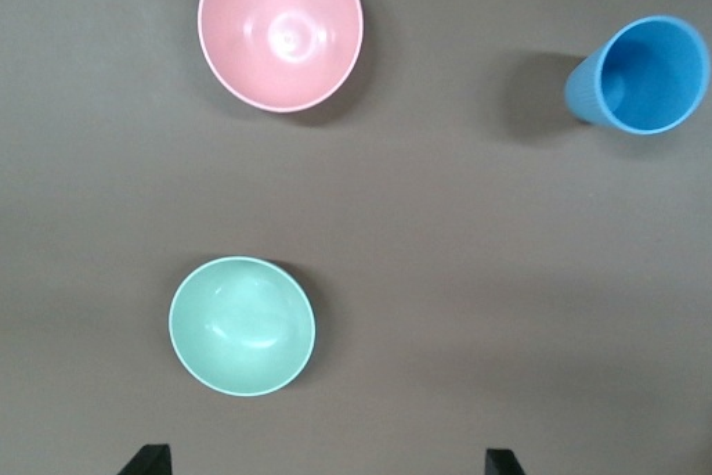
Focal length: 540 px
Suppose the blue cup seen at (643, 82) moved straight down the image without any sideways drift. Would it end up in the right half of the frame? Yes
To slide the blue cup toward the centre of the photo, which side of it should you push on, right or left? Right
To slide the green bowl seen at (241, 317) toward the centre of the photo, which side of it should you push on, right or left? Left
